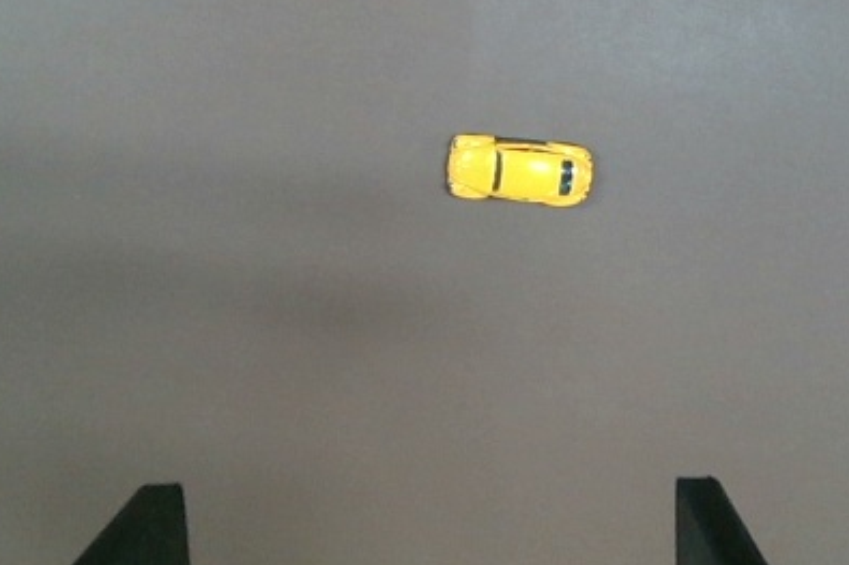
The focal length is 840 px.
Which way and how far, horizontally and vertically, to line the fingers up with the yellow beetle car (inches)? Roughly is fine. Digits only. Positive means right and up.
[+1, +1]
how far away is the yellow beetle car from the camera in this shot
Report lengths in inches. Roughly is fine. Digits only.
23
